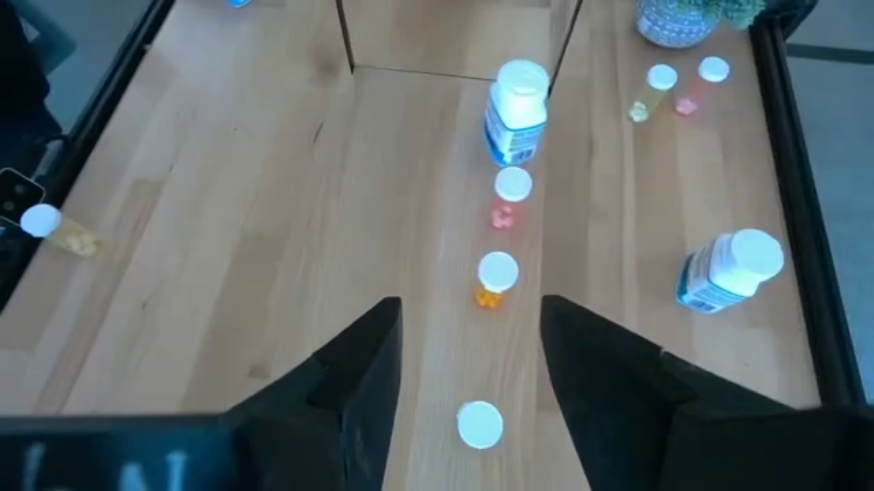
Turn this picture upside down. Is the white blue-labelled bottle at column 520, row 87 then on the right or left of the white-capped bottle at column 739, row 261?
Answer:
right
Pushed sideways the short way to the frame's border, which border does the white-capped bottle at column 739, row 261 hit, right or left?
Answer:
right
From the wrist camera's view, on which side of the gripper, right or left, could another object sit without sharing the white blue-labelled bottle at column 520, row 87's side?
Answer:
left
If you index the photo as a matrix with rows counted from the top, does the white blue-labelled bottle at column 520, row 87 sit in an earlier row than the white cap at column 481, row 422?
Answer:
yes
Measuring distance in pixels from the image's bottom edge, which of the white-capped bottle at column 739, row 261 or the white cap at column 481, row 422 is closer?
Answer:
the white cap
